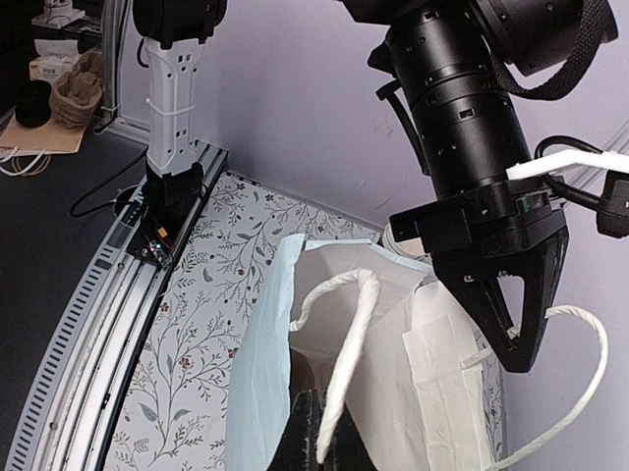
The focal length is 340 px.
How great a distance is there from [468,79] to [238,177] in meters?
0.606

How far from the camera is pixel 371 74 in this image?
54.0 centimetres

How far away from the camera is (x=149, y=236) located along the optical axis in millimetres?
511

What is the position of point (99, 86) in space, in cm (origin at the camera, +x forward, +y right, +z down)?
(58.1, -47.5, -32.2)

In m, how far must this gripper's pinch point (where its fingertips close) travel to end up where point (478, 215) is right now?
0.091

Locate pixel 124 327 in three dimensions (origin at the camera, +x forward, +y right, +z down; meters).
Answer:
(0.429, -0.285, 0.140)

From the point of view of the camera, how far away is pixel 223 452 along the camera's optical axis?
38.0 cm

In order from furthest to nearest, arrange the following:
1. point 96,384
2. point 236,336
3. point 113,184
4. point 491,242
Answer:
point 113,184 > point 236,336 > point 96,384 > point 491,242

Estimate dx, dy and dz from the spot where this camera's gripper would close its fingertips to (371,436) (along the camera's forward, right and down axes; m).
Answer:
(0.167, 0.049, 0.131)

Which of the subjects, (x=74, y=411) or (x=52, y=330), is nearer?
(x=74, y=411)

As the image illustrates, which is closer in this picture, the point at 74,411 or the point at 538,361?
the point at 74,411

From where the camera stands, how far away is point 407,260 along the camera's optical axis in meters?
0.224

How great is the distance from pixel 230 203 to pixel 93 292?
0.309 m

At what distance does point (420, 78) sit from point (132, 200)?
56.4cm

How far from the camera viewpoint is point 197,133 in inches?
27.15

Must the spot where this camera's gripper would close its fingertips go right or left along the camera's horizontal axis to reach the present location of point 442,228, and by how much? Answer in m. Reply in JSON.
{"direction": "right", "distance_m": 0.053}

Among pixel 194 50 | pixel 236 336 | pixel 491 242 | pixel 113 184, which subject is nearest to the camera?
pixel 491 242

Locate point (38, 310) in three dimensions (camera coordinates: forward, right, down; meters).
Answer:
(0.379, -0.422, 0.118)

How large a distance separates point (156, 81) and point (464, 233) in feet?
1.216

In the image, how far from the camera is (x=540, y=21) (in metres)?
0.104

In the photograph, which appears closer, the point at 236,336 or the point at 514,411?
the point at 236,336

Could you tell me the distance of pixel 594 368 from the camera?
436mm

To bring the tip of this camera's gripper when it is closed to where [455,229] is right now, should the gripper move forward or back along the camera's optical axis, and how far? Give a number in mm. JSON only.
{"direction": "forward", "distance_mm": 39}

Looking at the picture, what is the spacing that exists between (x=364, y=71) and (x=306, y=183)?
0.296 meters

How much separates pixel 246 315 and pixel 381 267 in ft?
1.140

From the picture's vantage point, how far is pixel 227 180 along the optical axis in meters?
0.669

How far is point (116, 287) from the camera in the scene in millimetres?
456
